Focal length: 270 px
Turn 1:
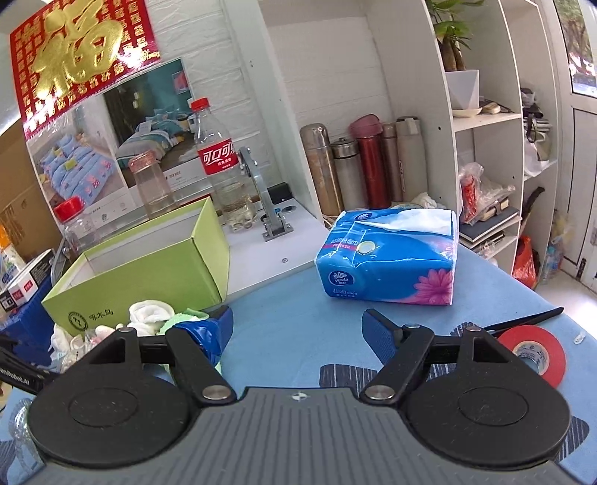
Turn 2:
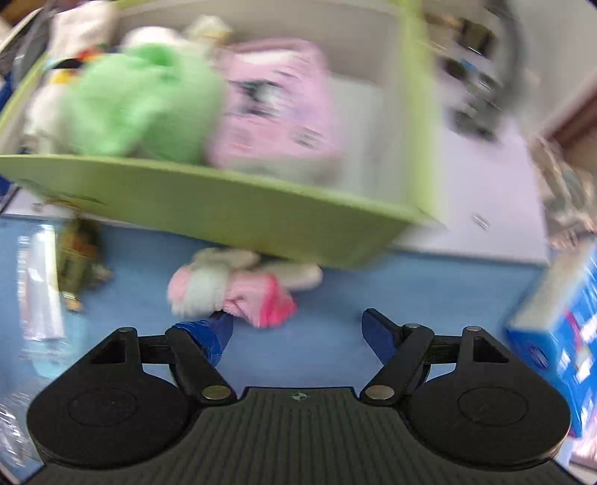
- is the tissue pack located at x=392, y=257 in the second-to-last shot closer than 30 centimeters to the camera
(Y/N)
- Y.
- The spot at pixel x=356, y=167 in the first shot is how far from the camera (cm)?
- Roughly 61.7 centimeters.
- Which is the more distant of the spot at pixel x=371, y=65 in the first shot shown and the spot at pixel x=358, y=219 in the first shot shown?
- The spot at pixel x=371, y=65 in the first shot shown, I'd say.
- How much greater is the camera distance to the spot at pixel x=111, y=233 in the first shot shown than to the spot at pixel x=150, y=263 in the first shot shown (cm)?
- By about 19.1 centimeters.
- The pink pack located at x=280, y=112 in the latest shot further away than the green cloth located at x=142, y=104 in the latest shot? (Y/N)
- Y.
